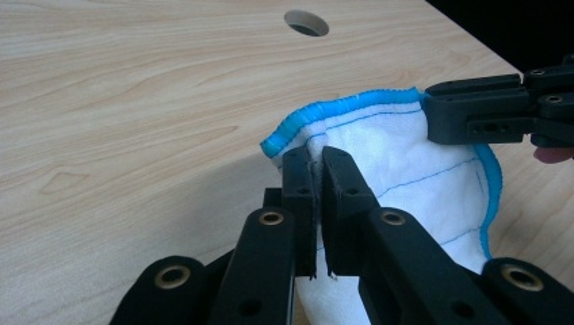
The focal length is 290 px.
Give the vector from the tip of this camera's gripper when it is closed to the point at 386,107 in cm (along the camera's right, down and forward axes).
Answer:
(2.9, -2.9, 0.2)

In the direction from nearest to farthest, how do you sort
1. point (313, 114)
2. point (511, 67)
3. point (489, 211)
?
point (313, 114) < point (489, 211) < point (511, 67)

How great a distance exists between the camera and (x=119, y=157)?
0.168m

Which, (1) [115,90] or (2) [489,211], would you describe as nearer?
(2) [489,211]

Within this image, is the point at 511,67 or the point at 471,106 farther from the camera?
the point at 511,67

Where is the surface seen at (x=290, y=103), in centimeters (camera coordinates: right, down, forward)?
(0.3, -4.6, 23.1)

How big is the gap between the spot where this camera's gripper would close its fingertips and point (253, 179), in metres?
0.074

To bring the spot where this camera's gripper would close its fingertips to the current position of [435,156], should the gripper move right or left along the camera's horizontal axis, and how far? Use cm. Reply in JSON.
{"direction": "right", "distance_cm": 6.0}

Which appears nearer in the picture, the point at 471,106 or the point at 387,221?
the point at 387,221

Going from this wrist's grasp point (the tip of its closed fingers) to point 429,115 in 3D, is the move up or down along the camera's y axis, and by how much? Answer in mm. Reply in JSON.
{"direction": "up", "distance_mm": 28}

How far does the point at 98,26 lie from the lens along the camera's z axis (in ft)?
0.748

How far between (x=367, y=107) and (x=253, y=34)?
0.201 meters

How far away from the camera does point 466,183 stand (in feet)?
0.507

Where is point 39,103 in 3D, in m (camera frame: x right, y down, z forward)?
(-0.149, -0.036, 0.175)

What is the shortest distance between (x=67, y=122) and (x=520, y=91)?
228 mm

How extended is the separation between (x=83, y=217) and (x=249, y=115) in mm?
117

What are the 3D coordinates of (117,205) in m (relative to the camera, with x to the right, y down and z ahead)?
(-0.088, 0.022, 0.151)

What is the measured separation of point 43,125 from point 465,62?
0.411 metres

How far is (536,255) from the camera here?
20.3 centimetres

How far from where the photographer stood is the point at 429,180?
0.449 feet

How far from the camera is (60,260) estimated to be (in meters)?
0.131

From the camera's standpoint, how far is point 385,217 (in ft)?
0.232

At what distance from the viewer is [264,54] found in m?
0.261

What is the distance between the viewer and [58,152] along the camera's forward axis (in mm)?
160

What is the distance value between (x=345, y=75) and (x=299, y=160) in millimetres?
205

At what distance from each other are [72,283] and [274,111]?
0.510 feet

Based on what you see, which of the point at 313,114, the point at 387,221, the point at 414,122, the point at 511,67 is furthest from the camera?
the point at 511,67
